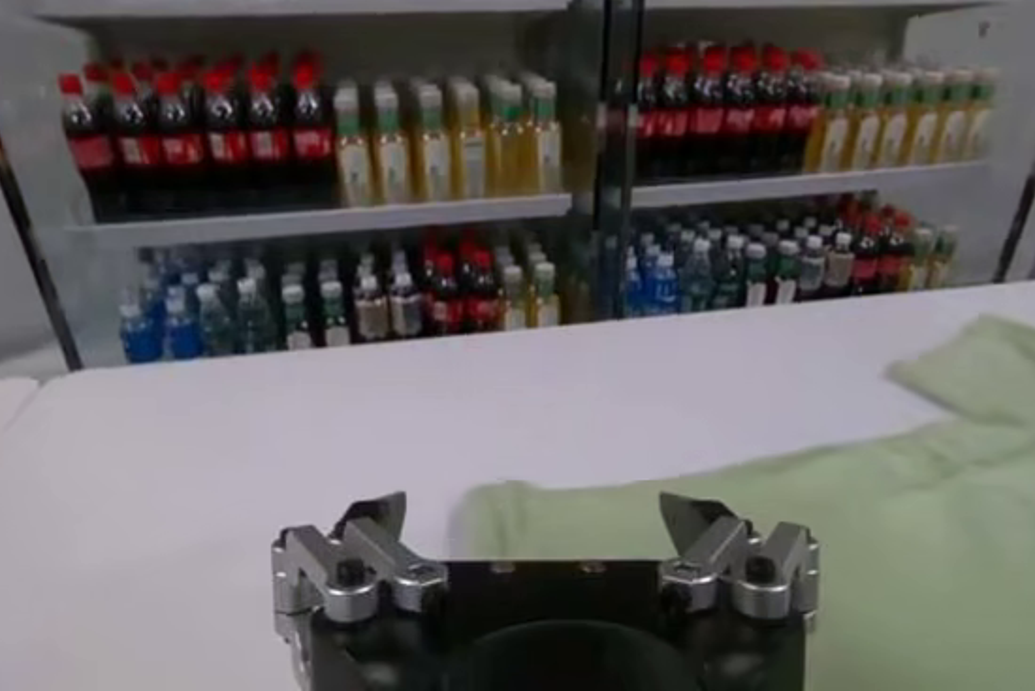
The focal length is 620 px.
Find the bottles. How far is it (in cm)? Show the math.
Pixel: (360, 155)
Edge pixels: (346, 81), (357, 205)
Size in the image = √((357 − 346)² + (205 − 81)²) = 124 px
Real size ≈ 22.1 cm
Distance from the camera = focal length × real size / size in the image = 620 × 22.1 / 124 = 110.5 cm
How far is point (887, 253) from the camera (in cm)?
141.5
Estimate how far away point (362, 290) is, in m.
1.218
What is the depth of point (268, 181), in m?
1.109
